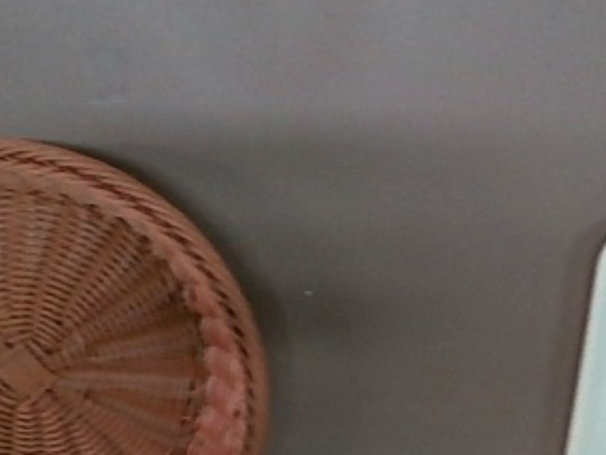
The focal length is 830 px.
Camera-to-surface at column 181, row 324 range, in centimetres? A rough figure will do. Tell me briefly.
About 50 centimeters.
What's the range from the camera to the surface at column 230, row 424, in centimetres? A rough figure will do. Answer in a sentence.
That's 48 centimeters.
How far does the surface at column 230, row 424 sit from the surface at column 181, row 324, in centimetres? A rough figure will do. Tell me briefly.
Looks like 7 centimeters.
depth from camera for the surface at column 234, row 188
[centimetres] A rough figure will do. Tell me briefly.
Approximately 50 centimeters.
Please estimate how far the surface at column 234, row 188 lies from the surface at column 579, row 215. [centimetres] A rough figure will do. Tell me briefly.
Approximately 21 centimeters.
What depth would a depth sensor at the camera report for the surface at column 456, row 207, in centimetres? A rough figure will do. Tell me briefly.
Roughly 50 centimeters.
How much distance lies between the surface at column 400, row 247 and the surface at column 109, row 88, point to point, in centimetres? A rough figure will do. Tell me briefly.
Around 20 centimeters, point to point.
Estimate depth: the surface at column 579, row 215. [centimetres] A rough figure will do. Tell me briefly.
About 51 centimeters.
